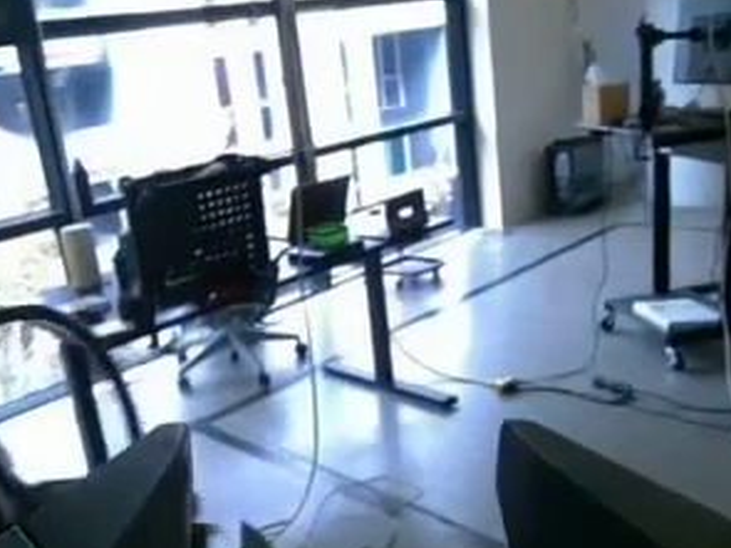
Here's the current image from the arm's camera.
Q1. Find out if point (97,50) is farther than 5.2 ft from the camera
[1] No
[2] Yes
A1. [2] Yes

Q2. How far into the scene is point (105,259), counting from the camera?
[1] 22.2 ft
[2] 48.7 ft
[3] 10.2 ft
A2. [3] 10.2 ft

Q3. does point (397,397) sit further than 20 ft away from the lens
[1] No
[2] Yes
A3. [1] No

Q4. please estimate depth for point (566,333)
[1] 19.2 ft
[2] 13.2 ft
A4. [2] 13.2 ft

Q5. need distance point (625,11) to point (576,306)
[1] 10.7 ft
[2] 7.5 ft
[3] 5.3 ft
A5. [2] 7.5 ft

